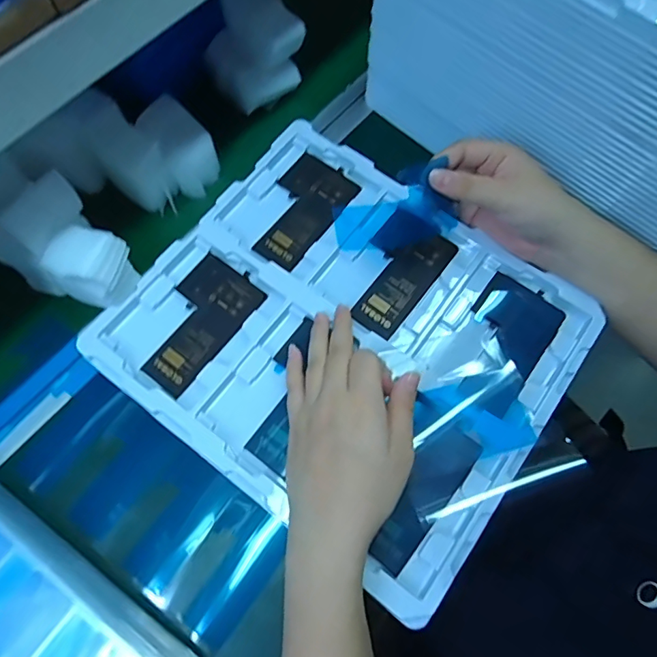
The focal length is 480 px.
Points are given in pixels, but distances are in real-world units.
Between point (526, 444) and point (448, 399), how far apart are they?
0.206 ft

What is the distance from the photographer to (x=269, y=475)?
1.137 ft

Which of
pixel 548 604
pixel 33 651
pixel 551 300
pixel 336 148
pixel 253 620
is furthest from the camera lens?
pixel 336 148

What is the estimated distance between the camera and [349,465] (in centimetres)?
29.8

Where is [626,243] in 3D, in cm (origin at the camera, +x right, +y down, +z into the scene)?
(22.8, -6.5, 37.1)

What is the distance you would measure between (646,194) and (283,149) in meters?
0.297

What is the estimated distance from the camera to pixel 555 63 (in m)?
0.342

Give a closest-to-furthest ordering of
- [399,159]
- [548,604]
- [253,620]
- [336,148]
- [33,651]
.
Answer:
1. [548,604]
2. [33,651]
3. [253,620]
4. [336,148]
5. [399,159]

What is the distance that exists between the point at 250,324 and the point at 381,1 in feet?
0.964

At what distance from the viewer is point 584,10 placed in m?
0.306

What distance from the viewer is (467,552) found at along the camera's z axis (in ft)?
1.079

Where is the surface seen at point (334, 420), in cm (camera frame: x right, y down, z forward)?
(0.4, 6.0, 31.4)

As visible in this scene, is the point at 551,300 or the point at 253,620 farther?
the point at 551,300

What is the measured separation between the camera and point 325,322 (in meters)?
0.376

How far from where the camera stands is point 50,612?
1.037ft

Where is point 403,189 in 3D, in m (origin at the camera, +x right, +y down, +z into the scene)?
(0.066, -0.122, 0.426)

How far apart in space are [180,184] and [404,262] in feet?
0.745

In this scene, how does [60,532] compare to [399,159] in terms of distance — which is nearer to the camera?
[60,532]

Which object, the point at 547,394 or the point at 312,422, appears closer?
the point at 312,422

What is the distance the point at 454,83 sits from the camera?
415 millimetres

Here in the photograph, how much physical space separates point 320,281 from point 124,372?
6.59 inches

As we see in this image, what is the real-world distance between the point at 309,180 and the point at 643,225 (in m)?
0.274

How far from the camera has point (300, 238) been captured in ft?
1.370
